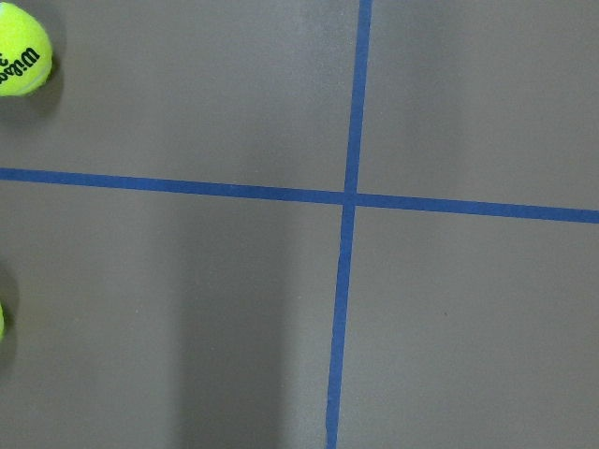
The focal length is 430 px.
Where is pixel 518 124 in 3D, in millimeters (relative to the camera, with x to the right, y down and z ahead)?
(172, -77, 340)

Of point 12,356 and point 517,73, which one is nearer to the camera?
point 517,73

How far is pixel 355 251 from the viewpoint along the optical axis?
13.67 inches

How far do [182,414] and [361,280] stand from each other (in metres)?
0.185

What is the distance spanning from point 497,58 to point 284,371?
0.994ft

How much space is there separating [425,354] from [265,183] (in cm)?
18.7

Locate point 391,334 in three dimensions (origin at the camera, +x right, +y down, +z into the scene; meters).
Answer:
(0.074, 0.089, 0.345)

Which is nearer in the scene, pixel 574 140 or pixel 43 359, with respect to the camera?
pixel 574 140

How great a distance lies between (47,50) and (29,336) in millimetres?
234

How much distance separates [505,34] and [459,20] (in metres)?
0.038

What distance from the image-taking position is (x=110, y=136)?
1.180 feet

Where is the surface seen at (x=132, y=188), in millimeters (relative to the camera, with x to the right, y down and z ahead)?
(-139, -29, 358)

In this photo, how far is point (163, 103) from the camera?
357 mm

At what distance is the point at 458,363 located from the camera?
342mm

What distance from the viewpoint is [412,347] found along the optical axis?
344mm

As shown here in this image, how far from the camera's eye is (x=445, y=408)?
34.3cm

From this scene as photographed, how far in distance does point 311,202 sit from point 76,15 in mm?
253

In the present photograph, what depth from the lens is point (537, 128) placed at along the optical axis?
339 mm

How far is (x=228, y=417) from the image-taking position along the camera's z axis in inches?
13.88

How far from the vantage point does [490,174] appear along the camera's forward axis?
0.341 metres

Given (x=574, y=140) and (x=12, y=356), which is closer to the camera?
(x=574, y=140)
